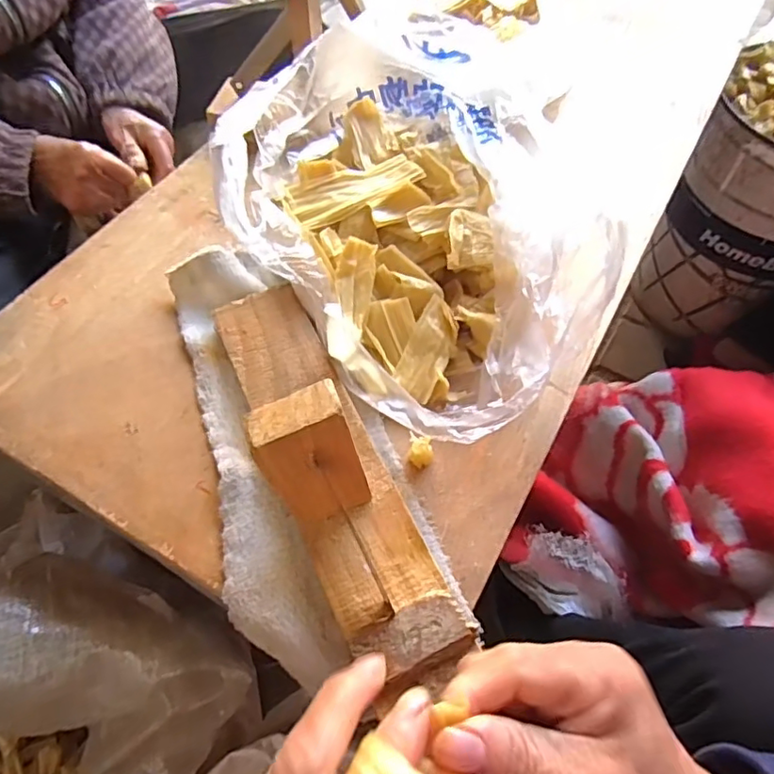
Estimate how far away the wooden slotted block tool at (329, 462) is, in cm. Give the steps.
Edges: (233, 302), (430, 671)
Physical size across the line of sight ~ 21.9 cm
Size in pixels = sqrt((430 - 233)**2 + (671 - 302)**2) = 418 px
Focal length ~ 590 px
Depth = focal length * physical size / size in pixels = 590 * 21.9 / 418 = 30.9 cm
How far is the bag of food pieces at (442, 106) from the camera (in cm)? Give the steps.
Edges: (304, 51), (550, 378)
Physical size across the line of sight ~ 26.8 cm
Size in pixels = sqrt((550 - 304)**2 + (378 - 51)**2) = 409 px
Depth = focal length * physical size / size in pixels = 590 * 26.8 / 409 = 38.7 cm
